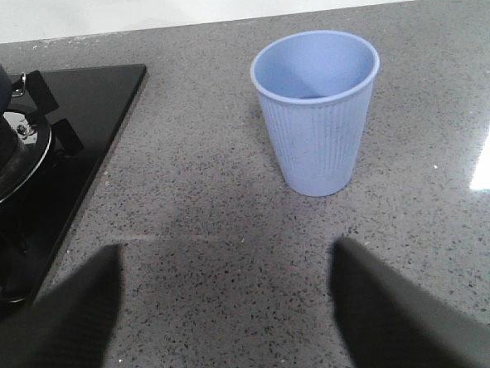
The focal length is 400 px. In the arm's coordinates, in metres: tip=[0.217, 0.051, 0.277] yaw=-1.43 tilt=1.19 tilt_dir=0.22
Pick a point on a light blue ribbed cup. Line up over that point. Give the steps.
Light blue ribbed cup: pixel (312, 77)
Where the gripper would land: below the picture
Gap right in the picture ≈ 0.055 m
Gap up in the picture ≈ 0.208 m
Picture right, in the arm's axes = (cos(yaw), sin(yaw)) = (cos(-1.43), sin(-1.43)) = (0.140, -0.990)
Picture up, in the arm's axes = (-sin(yaw), cos(yaw)) = (0.990, 0.140)
Move = gap right · picture right + gap up · picture up = 0.055 · (0.140, -0.990) + 0.208 · (0.990, 0.140) = (0.214, -0.025) m
Goal = tip + move = (0.217, 0.051) + (0.214, -0.025) = (0.431, 0.026) m
Length of the move = √(0.214² + (-0.025)²) = 0.215 m
Lined up already (within 0.02 m)? 0.215 ≥ 0.02, so no
